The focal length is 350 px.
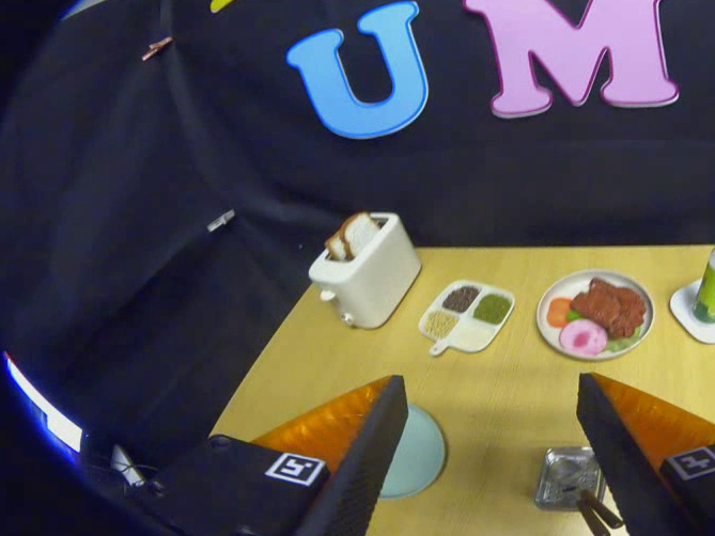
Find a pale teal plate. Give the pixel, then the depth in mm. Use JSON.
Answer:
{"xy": [418, 456], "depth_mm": 454}

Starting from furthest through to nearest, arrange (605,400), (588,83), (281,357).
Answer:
(281,357)
(588,83)
(605,400)

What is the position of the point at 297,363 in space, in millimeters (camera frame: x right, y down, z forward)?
(-148, 238, 758)

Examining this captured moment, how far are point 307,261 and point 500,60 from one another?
0.984 metres

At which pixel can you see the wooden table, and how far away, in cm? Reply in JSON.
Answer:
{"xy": [508, 382], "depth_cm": 48.9}

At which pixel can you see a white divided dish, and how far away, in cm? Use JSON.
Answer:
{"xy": [468, 315], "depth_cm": 63.0}

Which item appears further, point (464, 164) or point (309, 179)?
point (309, 179)

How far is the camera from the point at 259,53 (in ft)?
2.368

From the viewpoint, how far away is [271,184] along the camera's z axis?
1.067 m

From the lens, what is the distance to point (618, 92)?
16.46 inches

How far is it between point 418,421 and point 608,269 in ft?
1.635

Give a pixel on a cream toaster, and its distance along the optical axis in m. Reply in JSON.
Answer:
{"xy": [364, 269], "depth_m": 0.676}

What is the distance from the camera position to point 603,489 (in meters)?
0.257

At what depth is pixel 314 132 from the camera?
834 mm

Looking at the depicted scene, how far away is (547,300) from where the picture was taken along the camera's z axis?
0.556m

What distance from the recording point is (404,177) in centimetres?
80.6

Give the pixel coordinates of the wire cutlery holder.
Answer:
[566,475]

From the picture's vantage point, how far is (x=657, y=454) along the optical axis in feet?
0.188

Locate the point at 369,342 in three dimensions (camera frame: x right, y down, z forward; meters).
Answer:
(0.017, 0.174, 0.717)

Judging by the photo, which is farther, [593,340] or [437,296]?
[437,296]

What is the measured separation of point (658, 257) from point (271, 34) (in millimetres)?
1080

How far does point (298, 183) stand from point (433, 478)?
893mm
